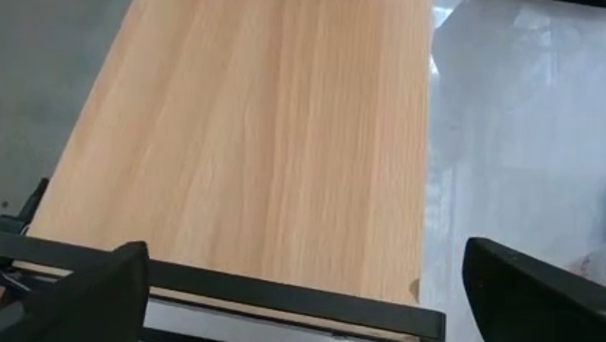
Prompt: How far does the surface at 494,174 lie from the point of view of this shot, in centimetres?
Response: 43.5 cm

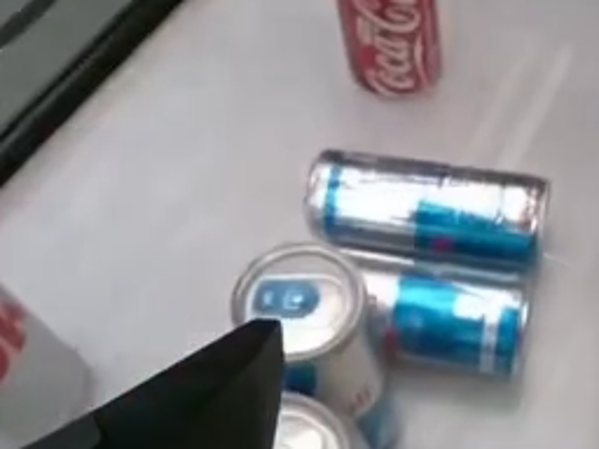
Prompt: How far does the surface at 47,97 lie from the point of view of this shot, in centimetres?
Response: 56.4 cm

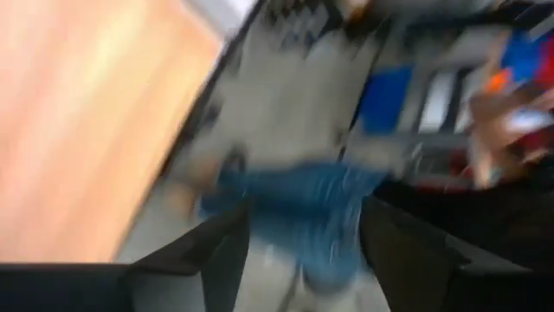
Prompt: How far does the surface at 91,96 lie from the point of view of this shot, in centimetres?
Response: 21.1 cm

